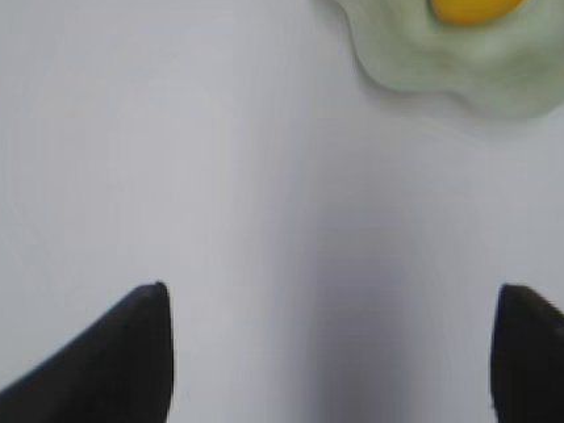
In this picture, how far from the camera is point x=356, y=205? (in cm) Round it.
~36 cm
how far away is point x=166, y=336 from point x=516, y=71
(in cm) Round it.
~29 cm
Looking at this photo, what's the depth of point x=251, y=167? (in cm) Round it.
~36 cm
